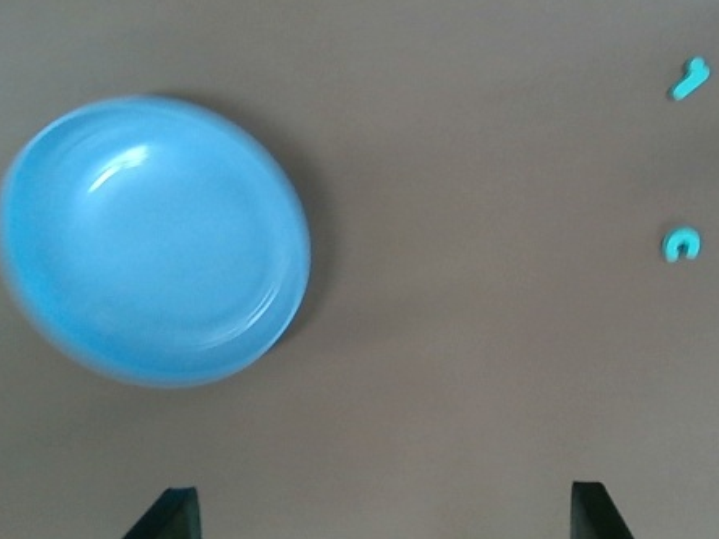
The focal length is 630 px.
<question>My camera shows the blue plate at (x=153, y=232); should I move up or down in this frame to point straight at it?</question>
<answer>Up, as the camera sees it.</answer>
<question>lateral offset of the blue plate at (x=153, y=232) from the gripper fingers?</question>
<answer>It's 17.8 cm left.</answer>
<question>Estimate the camera's range to the blue plate at (x=153, y=232).</question>
<answer>That's 42.6 cm.</answer>
